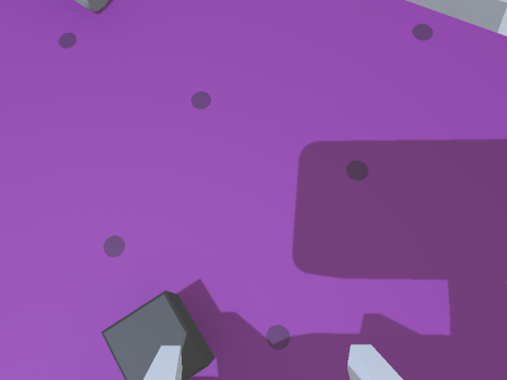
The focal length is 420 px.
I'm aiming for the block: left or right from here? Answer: Left
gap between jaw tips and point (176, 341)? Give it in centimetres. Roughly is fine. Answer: About 2 cm
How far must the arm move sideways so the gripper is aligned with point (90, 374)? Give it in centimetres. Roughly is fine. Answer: 5 cm to the left
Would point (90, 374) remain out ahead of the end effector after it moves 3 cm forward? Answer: No
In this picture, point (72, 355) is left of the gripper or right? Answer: Left
